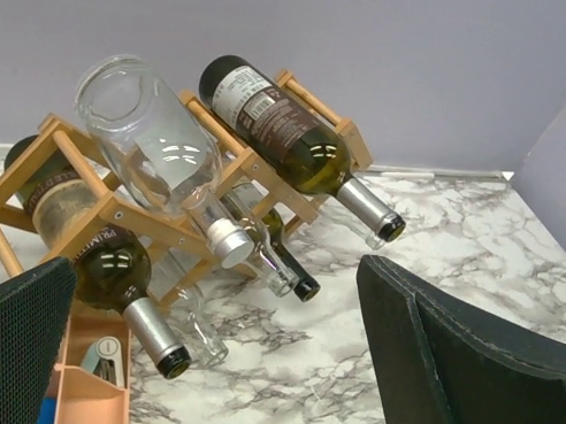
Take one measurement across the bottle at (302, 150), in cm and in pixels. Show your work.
True size ≈ 7.0 cm
Endpoints: (280, 176), (325, 125)
Apparent size = √((325 - 280)² + (176 - 125)²) = 68 px
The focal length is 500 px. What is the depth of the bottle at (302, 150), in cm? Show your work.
Distance = focal length · true size / apparent size = 500 · 7.0 / 68 = 51.5 cm
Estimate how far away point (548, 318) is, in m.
0.764
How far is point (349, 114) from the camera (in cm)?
86.8
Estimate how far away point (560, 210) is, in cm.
95.8
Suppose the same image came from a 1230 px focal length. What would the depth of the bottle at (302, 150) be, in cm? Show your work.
Distance = focal length · true size / apparent size = 1230 · 7.0 / 68 = 126.6 cm
